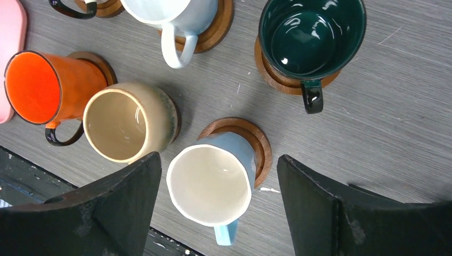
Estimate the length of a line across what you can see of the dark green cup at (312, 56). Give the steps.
True size: about 7.4 cm
Opposite edges: (265, 56), (353, 56)
Size in the image = 353 - 265 = 88 px
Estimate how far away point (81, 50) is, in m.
0.359
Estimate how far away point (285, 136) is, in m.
0.311
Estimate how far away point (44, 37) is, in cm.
37.0
